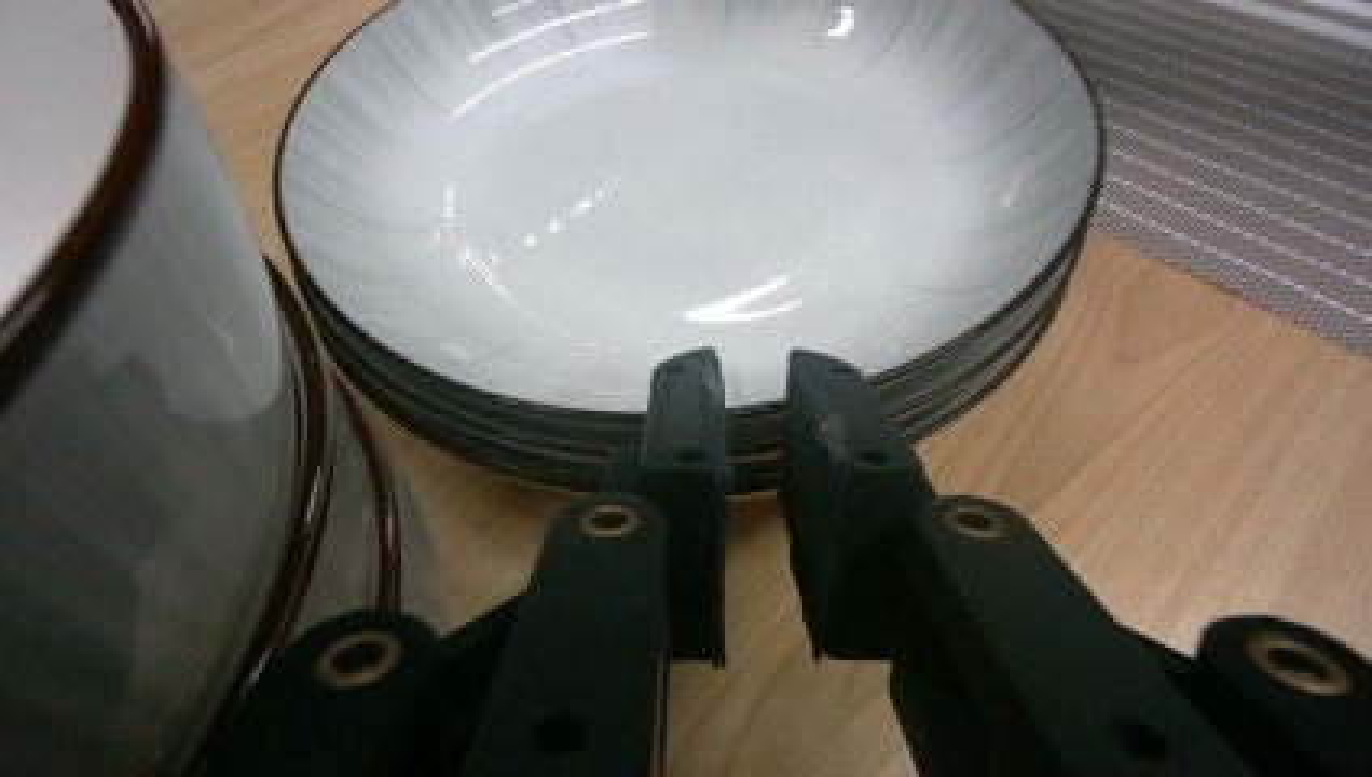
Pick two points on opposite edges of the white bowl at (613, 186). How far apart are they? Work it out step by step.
Physical size ≈ 16.2 cm
Opposite edges: (283, 205), (1088, 205)
Size in the image = 1088 - 283 = 805 px
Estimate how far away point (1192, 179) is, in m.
0.207
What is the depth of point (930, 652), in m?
0.067
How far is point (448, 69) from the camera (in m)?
0.201
